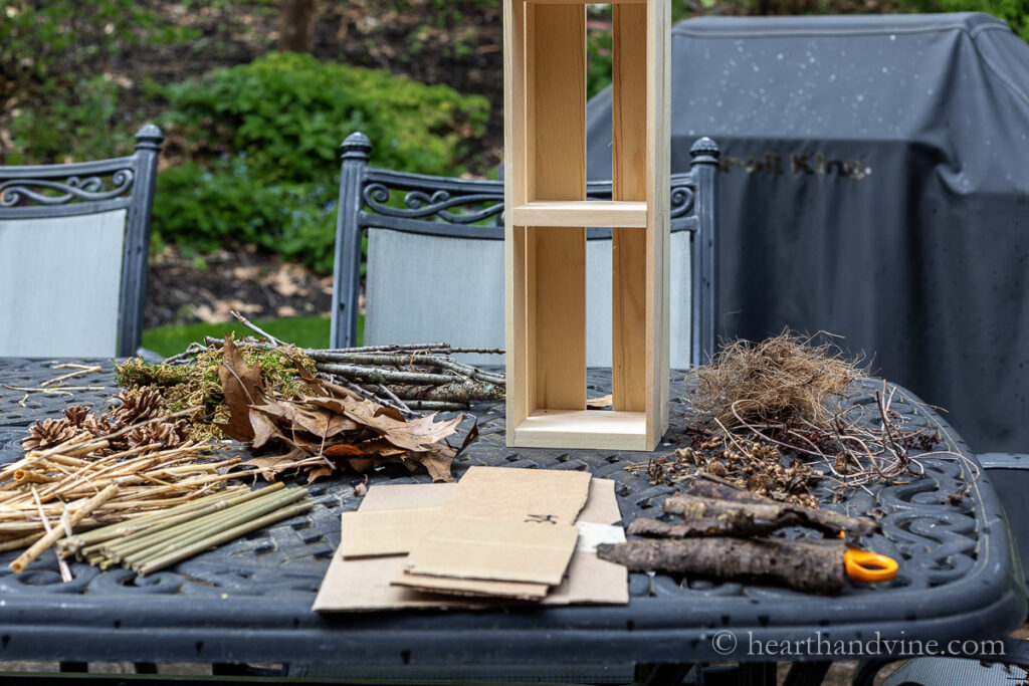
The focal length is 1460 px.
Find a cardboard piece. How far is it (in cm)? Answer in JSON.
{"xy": [386, 568], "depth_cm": 125.7}
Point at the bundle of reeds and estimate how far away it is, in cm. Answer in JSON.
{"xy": [185, 527], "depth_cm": 133.9}
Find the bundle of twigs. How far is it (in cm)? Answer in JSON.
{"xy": [390, 371], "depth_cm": 183.4}
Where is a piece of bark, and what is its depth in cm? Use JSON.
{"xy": [737, 558], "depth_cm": 125.3}
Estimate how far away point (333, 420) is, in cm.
154.9
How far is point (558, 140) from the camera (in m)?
1.828
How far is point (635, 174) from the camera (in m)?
1.815
